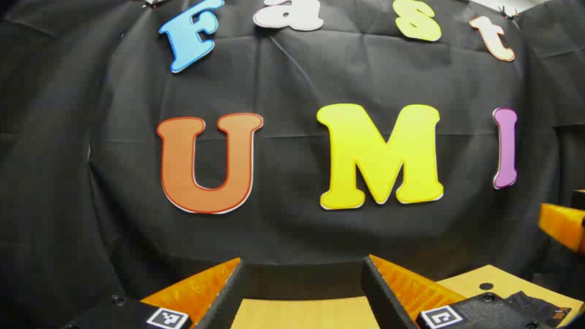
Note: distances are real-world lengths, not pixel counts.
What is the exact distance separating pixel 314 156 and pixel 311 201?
0.119 meters

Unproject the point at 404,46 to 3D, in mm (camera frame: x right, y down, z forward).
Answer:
(294, -362, 500)

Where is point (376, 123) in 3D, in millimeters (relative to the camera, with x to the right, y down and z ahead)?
(192, -108, 503)

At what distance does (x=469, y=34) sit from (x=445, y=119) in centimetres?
37.8

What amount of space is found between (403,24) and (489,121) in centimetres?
40.0

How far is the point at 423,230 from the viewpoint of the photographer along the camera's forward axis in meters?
0.477

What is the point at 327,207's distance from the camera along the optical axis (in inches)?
19.96

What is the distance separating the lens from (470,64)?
1.533 feet

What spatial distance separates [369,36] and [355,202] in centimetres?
49.9

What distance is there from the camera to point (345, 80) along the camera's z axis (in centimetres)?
51.5

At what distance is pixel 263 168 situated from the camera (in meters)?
0.540

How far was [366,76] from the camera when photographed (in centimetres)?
50.7

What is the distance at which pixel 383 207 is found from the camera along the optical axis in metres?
0.491

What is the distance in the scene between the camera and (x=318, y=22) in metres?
0.545

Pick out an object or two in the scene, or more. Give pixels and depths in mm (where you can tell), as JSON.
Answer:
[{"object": "yellowish wood table", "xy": [303, 317], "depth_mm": 493}, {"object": "black cloth wall", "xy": [62, 191]}]
